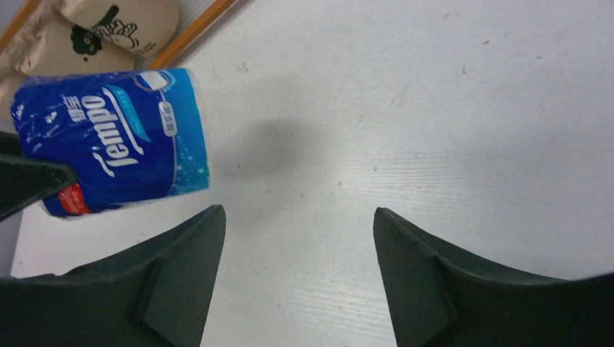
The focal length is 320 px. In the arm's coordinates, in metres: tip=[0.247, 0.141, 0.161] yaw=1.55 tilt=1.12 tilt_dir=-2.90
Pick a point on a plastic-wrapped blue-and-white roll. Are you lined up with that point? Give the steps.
Plastic-wrapped blue-and-white roll: at (107, 123)
Where the gripper would land if it went straight down: (384, 219)
Offset right in the picture ≈ -0.127 m
Offset up in the picture ≈ 0.058 m
Picture right, in the arm's axes = (cos(yaw), sin(yaw)) = (cos(1.55), sin(1.55)) = (0.021, 1.000)
Picture up, in the arm's axes = (-sin(yaw), cos(yaw)) = (-1.000, 0.021)
Move = offset right × picture right + offset up × picture up = -0.127 × (0.021, 1.000) + 0.058 × (-1.000, 0.021) = (-0.061, -0.126) m
Goal = tip + move = (0.247, 0.141) + (-0.061, -0.126) = (0.186, 0.015) m
Distance to move = √((-0.061)² + (-0.126)²) = 0.140 m
Lined up (within 0.02 m)? 0.140 ≥ 0.02, so no
